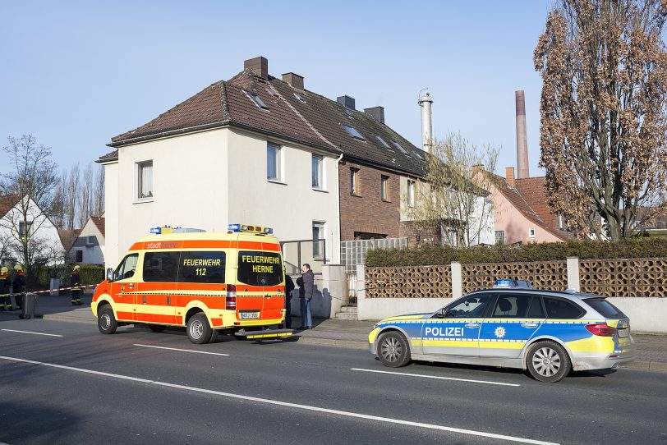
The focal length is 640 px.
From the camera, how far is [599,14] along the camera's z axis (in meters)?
19.8

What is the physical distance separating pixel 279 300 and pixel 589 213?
1038 centimetres

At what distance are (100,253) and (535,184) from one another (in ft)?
133

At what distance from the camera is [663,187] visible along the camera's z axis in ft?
60.4

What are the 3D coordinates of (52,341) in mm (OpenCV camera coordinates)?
(-6641, 2802, 15094)

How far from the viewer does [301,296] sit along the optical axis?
18.1m

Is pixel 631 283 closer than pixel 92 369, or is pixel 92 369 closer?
pixel 92 369

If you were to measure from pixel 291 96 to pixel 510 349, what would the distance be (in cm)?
2304

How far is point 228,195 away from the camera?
22.1 meters

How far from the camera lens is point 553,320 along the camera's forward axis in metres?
9.91

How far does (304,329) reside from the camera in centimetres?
1788

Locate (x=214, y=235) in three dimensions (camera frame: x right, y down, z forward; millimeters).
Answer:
(-2796, 300, 15062)

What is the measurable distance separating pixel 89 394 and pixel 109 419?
5.26ft

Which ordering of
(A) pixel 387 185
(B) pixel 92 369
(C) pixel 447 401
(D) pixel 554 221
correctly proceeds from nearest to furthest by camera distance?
1. (C) pixel 447 401
2. (B) pixel 92 369
3. (A) pixel 387 185
4. (D) pixel 554 221

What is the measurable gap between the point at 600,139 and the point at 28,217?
4445cm

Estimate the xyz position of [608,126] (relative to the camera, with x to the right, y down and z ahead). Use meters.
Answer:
(8.31, -2.92, 19.34)

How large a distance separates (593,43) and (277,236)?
12.6 m

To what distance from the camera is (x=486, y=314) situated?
10.5 m

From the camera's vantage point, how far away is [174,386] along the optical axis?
925 cm

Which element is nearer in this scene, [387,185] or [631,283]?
[631,283]

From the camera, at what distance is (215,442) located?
246 inches

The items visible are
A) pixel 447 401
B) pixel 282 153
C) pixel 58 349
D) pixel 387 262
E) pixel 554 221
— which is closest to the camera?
pixel 447 401

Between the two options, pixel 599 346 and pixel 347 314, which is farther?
pixel 347 314
